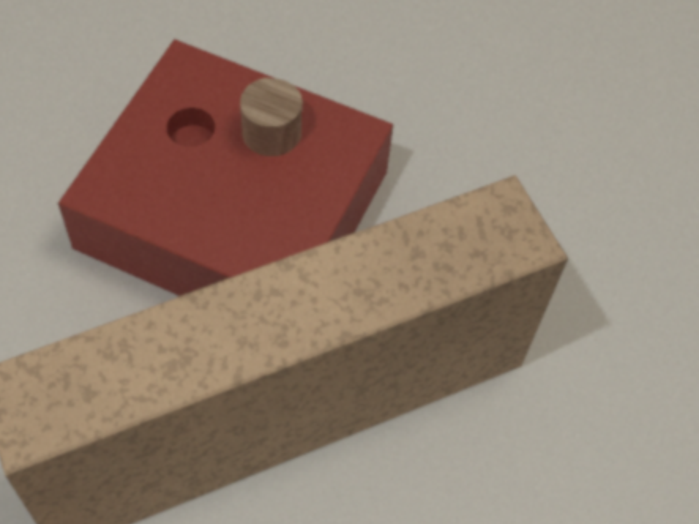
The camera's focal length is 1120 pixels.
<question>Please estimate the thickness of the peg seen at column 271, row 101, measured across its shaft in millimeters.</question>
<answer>20</answer>
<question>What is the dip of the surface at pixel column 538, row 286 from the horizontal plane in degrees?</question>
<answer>90</answer>
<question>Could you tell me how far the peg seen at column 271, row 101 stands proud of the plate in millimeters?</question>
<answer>17</answer>
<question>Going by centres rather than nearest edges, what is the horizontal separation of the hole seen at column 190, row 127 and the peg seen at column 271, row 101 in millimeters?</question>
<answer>28</answer>
